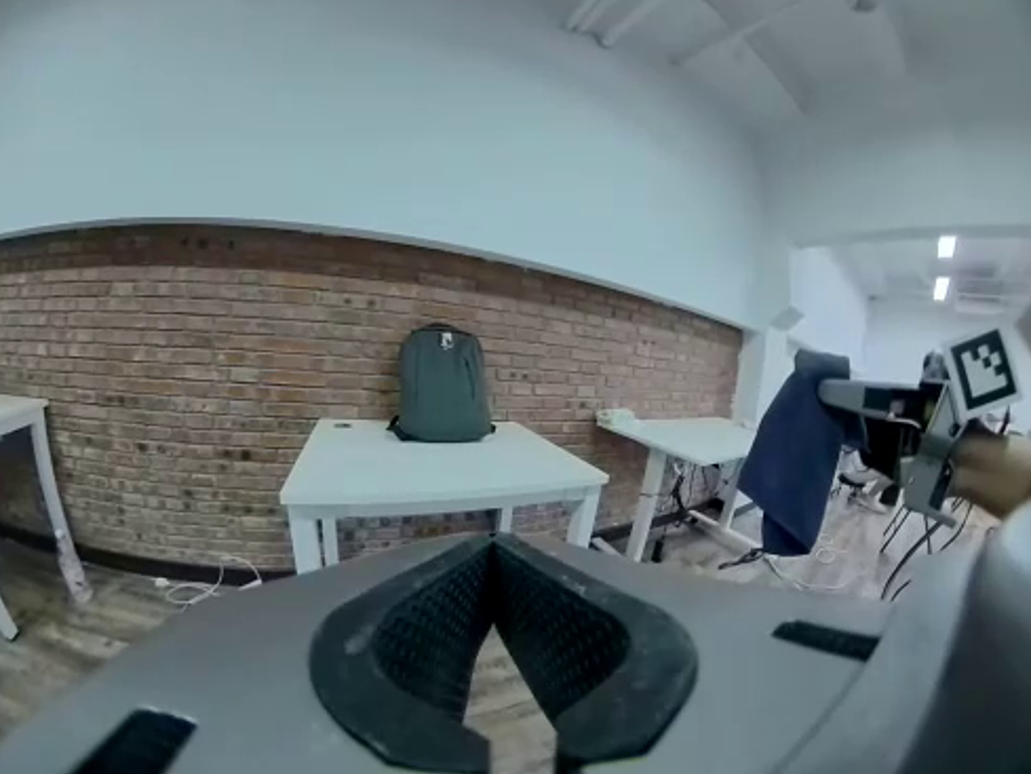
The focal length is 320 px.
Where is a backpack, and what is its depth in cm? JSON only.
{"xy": [443, 387], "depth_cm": 99.5}
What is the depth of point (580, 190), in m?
1.20
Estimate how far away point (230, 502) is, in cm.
100.5
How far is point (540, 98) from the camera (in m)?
1.06
